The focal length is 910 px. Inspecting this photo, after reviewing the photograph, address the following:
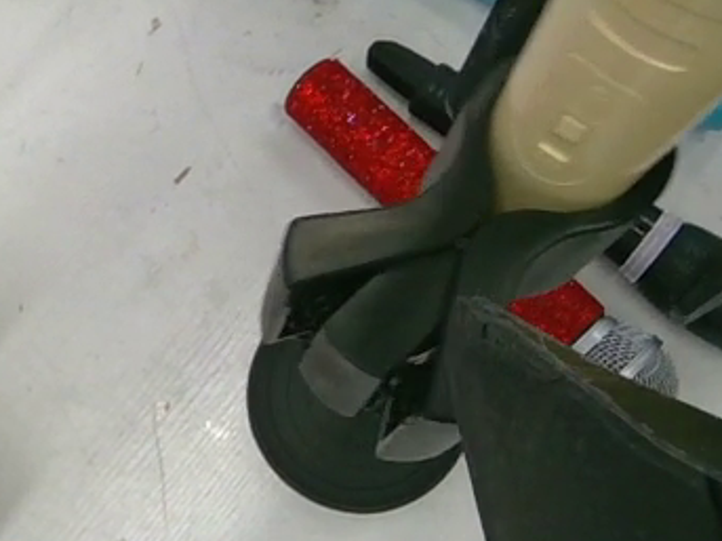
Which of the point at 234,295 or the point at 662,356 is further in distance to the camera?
the point at 234,295

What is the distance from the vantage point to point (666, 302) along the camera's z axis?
1.491ft

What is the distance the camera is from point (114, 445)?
0.46m

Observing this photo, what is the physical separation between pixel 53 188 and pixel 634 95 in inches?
15.23

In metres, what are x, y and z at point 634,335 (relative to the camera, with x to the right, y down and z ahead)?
(0.120, 0.028, 0.437)

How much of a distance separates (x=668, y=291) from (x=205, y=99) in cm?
25.4

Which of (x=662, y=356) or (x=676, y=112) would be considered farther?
(x=662, y=356)

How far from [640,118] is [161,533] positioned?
35.4 centimetres

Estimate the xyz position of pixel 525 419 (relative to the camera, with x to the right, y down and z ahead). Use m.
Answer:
(0.019, 0.018, 0.118)

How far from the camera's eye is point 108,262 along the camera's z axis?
47.7cm

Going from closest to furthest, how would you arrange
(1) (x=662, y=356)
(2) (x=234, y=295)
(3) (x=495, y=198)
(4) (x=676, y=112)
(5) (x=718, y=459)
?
(5) (x=718, y=459), (4) (x=676, y=112), (3) (x=495, y=198), (1) (x=662, y=356), (2) (x=234, y=295)

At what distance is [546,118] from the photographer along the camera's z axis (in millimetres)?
184

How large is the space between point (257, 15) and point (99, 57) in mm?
94

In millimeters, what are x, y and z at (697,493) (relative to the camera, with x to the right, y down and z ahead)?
(26, 18, 79)

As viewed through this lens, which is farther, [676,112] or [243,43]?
[243,43]

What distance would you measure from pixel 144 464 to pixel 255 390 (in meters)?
0.07

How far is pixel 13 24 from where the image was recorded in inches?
19.85

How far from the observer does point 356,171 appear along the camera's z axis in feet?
1.54

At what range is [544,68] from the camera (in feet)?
0.58

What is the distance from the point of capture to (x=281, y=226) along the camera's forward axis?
485mm

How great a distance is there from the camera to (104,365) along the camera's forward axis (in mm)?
466

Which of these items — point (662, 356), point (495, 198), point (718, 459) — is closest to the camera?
point (718, 459)

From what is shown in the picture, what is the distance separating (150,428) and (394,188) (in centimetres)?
17.3
